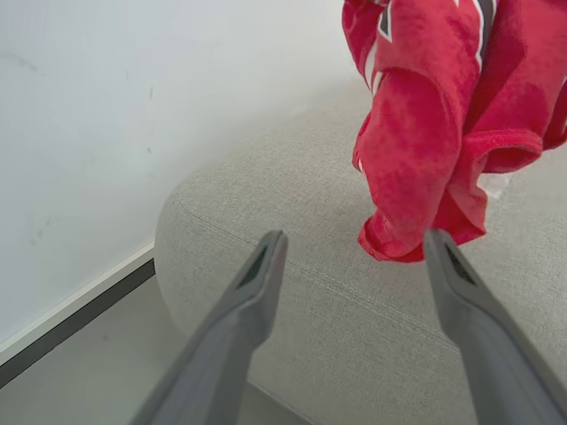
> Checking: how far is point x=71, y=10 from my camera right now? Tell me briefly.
The depth is 47.1 cm.
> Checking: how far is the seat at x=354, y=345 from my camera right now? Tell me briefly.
The depth is 30.1 cm.
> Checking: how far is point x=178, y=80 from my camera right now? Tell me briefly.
The depth is 63.1 cm.
